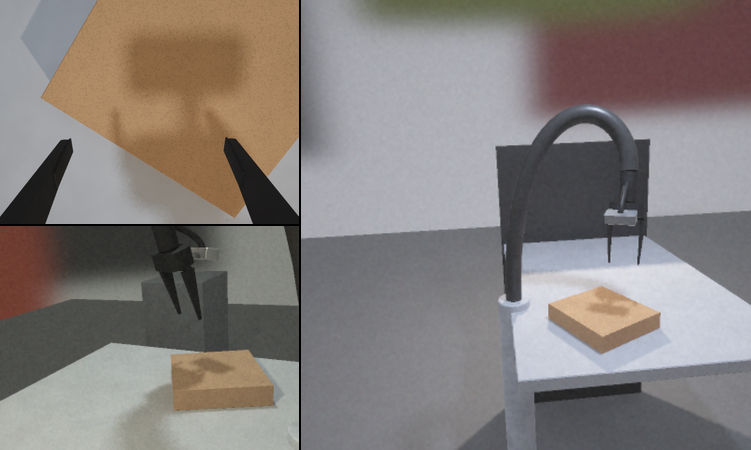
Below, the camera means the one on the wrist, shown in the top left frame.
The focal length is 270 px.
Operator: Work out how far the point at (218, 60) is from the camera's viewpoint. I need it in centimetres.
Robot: 21.5
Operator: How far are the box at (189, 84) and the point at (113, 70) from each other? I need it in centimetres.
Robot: 6.2
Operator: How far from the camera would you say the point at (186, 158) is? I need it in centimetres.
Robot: 23.1
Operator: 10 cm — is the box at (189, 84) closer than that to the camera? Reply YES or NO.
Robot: NO.
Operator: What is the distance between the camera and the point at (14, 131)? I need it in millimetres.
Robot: 270
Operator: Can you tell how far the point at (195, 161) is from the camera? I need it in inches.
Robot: 9.1
